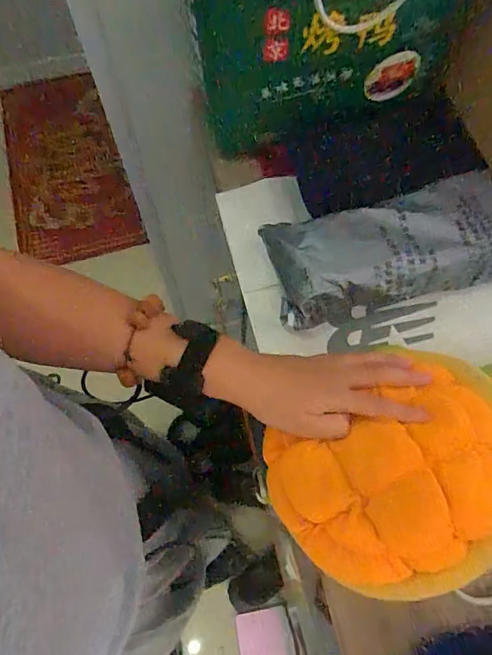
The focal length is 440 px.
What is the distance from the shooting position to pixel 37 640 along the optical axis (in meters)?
0.172

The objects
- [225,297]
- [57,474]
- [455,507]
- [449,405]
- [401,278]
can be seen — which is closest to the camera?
[57,474]

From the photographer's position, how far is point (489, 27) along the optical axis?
18.40 inches

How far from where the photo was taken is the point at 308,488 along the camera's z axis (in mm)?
363

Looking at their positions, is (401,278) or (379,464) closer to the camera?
(379,464)

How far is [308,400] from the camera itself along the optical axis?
1.251 feet

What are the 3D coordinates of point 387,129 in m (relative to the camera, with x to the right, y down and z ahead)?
(0.177, -0.246, 0.562)

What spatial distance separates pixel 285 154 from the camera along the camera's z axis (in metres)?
0.580

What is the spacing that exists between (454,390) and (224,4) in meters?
0.421

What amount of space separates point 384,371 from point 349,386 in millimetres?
36

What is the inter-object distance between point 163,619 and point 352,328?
36.8 centimetres

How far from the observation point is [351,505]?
0.341 m

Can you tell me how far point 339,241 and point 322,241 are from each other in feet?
0.056

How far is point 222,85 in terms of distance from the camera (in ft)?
1.640

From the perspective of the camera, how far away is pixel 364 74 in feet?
1.601

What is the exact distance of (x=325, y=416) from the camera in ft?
1.236

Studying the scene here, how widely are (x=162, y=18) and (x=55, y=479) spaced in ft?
1.508

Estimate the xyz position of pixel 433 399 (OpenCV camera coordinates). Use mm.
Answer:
(163, 64, 384)

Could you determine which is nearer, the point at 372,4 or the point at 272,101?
the point at 372,4

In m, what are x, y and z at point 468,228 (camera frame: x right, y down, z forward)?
(0.227, -0.100, 0.458)

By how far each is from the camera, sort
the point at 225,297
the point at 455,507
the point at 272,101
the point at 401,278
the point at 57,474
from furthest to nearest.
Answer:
the point at 225,297 > the point at 272,101 > the point at 401,278 > the point at 455,507 > the point at 57,474

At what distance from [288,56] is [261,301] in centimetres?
25.0

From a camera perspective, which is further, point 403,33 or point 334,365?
point 403,33
